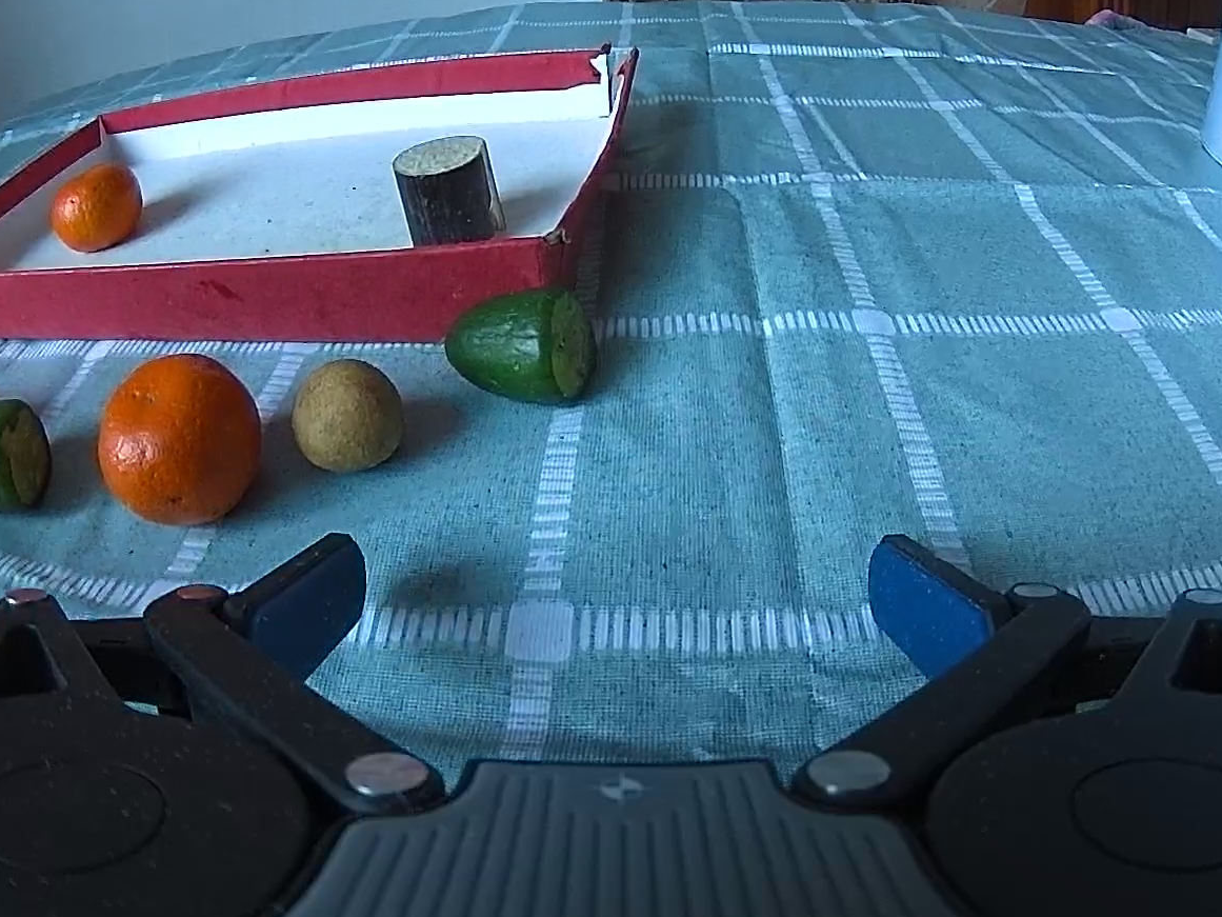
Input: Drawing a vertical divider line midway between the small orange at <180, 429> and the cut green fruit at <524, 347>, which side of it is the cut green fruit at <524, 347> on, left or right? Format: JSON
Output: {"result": "right"}
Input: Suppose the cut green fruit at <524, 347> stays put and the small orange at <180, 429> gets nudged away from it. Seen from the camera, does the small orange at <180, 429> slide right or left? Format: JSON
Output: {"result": "left"}
